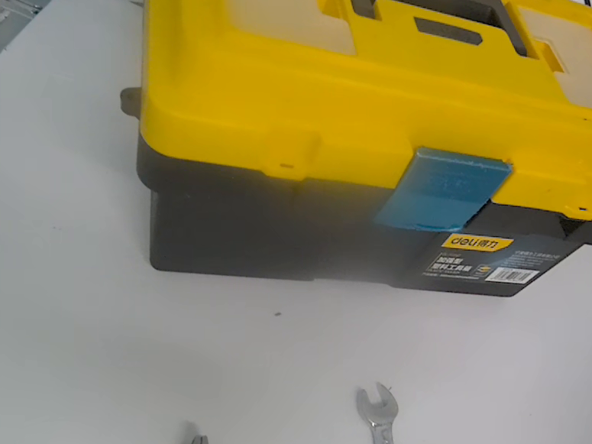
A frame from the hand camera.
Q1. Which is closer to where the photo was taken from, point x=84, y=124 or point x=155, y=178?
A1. Point x=155, y=178.

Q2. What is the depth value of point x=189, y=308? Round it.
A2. 36 cm.

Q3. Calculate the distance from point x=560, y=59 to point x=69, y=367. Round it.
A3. 37 cm.

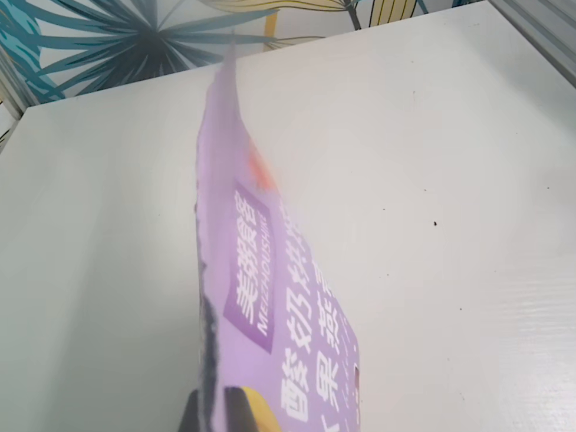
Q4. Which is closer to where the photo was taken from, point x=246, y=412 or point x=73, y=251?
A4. Point x=246, y=412.

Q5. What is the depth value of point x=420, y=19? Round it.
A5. 56 cm.

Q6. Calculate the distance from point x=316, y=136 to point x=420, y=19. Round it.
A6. 25 cm.

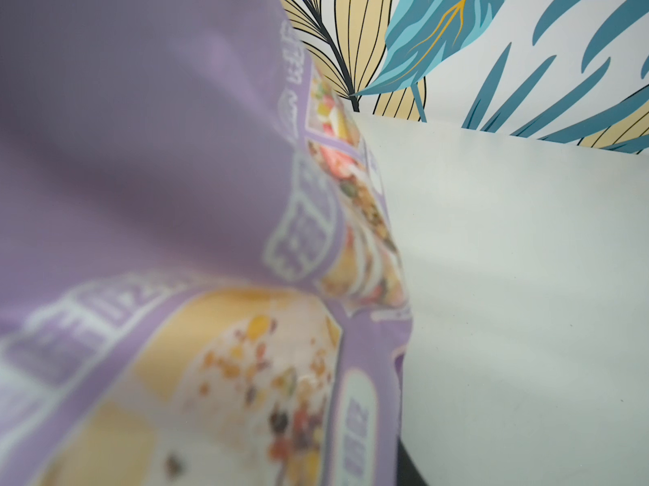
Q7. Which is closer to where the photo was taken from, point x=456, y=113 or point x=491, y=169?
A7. Point x=491, y=169.

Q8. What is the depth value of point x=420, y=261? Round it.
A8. 25 cm.

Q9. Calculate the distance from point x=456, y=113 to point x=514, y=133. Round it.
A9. 9 cm.

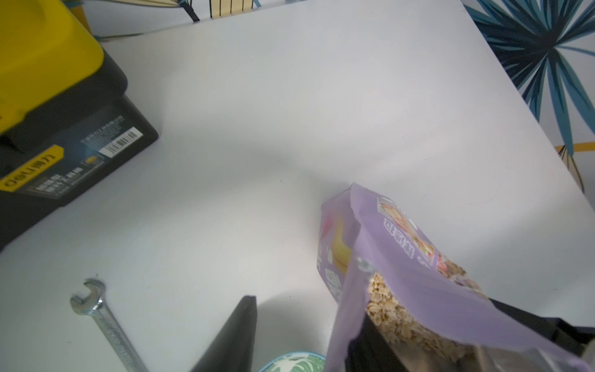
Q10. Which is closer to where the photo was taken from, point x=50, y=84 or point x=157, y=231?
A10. Point x=50, y=84.

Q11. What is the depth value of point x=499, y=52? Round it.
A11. 44 cm.

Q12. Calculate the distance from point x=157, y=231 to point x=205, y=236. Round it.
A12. 6 cm.

